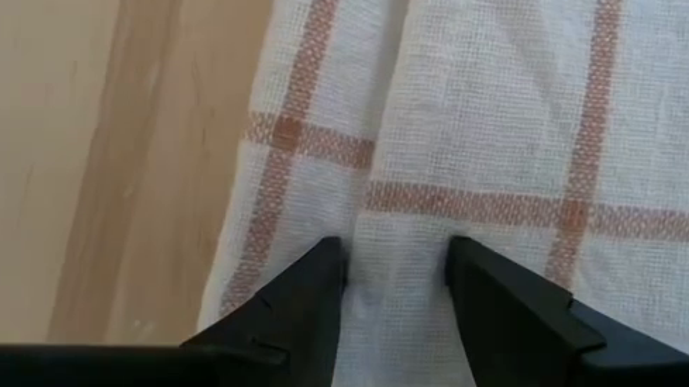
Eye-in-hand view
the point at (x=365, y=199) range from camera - 10.9 cm
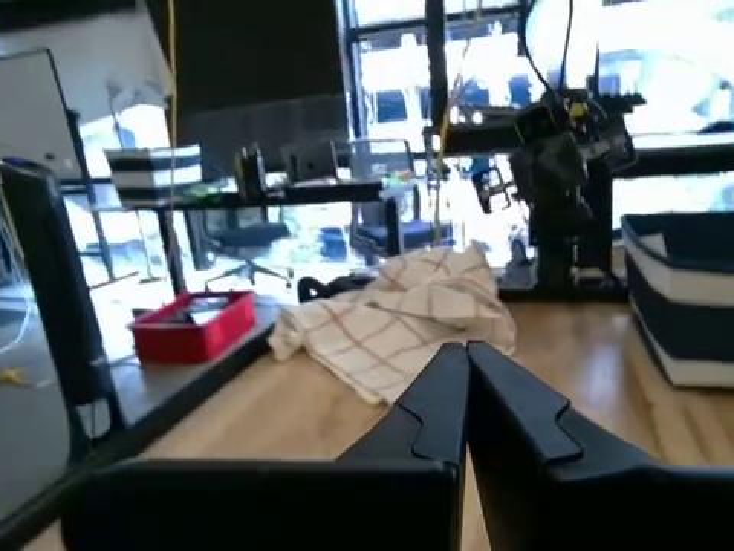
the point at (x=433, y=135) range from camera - 118.2 cm
